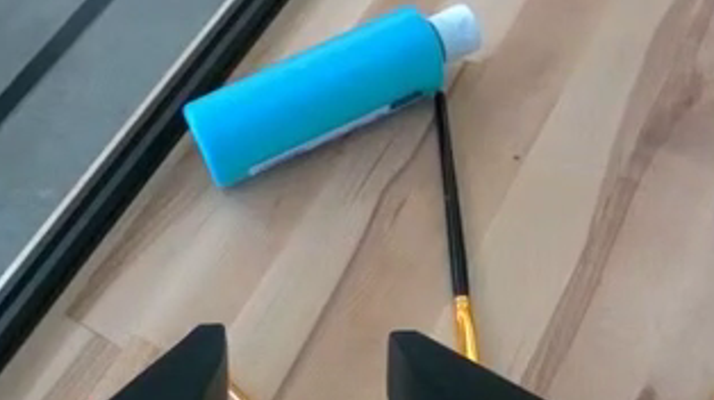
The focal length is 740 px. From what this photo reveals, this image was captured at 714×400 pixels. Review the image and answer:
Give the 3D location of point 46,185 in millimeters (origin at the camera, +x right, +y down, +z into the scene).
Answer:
(-668, -33, 1507)

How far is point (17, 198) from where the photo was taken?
4.909 ft

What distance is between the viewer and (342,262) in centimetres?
37.4

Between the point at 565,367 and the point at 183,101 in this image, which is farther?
the point at 183,101

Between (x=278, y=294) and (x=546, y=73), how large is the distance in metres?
0.193

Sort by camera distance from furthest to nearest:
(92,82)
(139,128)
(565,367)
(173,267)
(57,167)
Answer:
(92,82)
(57,167)
(139,128)
(173,267)
(565,367)

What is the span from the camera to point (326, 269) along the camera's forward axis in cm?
37.4

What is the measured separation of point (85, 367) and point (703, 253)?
298 mm

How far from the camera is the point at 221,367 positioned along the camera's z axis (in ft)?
0.297

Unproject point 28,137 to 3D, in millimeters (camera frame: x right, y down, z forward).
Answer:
(-748, -144, 1592)

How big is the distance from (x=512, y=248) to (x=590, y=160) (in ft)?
0.214

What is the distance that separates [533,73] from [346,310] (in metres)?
0.174

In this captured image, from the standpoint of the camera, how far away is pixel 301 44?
0.464m

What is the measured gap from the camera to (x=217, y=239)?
1.277 feet

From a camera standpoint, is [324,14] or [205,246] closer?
[205,246]

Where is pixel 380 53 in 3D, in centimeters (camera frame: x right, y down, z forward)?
(1.0, -7.6, 39.1)

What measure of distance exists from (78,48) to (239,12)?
4.687 feet

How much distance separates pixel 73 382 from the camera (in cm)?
35.0

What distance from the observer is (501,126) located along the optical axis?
0.412 metres

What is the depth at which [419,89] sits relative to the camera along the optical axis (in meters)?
0.407

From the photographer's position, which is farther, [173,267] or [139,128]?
[139,128]

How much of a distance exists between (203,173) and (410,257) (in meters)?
0.129

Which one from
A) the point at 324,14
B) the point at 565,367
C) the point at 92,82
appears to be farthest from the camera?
the point at 92,82
